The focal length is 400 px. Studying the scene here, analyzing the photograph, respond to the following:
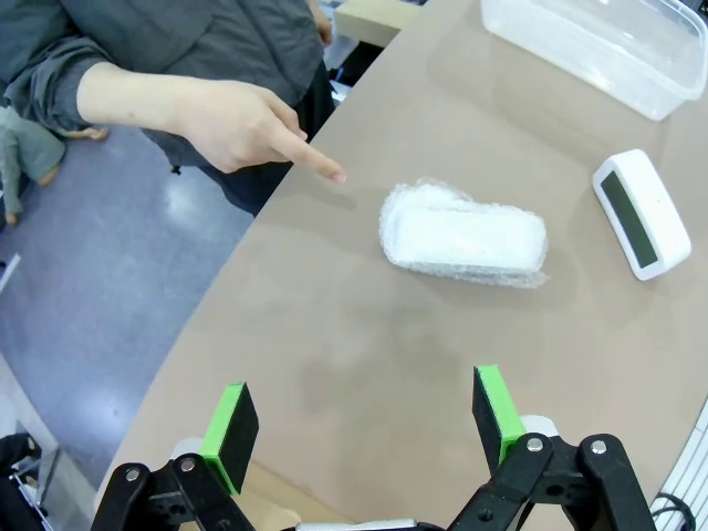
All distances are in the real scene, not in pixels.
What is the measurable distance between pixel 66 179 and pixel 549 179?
238.2 centimetres

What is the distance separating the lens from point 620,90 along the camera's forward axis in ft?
1.341

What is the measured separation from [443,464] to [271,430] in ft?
0.627

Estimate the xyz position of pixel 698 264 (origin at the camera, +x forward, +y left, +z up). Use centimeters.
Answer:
(37.4, -42.9, 0.9)

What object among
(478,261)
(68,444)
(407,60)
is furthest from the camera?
(68,444)

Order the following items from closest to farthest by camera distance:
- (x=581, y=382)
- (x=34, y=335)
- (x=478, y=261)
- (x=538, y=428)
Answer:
(x=538, y=428) → (x=478, y=261) → (x=581, y=382) → (x=34, y=335)

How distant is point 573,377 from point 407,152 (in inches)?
12.63

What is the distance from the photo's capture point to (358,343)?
42.7 centimetres

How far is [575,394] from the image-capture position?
37.6cm

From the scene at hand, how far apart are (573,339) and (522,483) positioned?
366 mm

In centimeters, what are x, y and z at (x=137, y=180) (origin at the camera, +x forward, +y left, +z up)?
(170.9, 105.6, 44.1)

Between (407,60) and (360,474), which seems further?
(407,60)

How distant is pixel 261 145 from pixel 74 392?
6.125ft

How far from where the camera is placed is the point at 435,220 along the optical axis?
35.6 centimetres

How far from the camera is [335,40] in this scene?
62.07 inches

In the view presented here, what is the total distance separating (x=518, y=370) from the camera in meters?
0.393

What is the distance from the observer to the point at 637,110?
419 millimetres

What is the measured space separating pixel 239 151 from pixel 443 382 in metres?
0.301

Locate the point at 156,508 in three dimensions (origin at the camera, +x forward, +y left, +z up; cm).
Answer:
(8.3, 5.2, -6.2)

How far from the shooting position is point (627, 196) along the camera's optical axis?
352mm

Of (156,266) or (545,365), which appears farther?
(156,266)

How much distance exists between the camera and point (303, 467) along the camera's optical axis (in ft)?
1.333

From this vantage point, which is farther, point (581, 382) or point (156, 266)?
point (156, 266)
